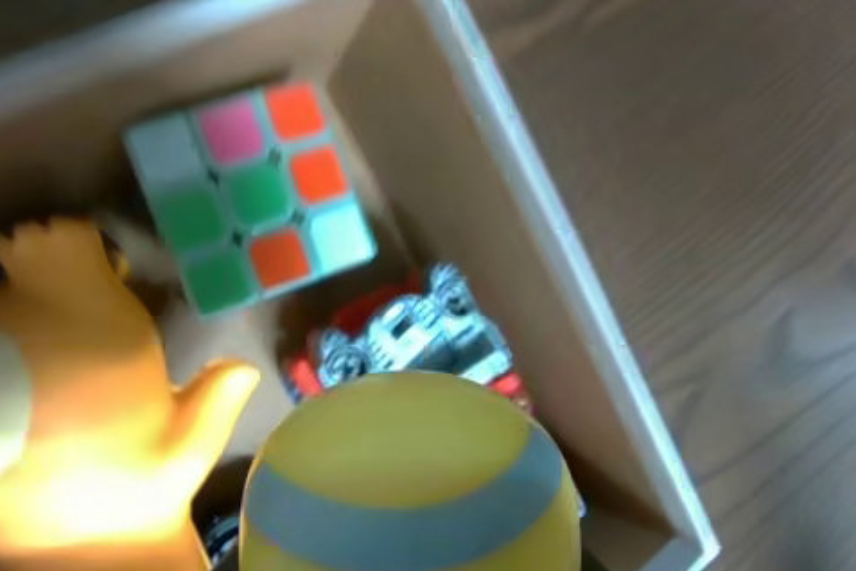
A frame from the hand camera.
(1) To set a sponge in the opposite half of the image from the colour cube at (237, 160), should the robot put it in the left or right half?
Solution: right
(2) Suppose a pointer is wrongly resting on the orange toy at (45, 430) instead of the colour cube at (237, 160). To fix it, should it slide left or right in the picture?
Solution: right
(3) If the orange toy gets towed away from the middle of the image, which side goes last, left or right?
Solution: right
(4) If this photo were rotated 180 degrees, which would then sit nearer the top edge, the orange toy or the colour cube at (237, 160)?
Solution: the orange toy
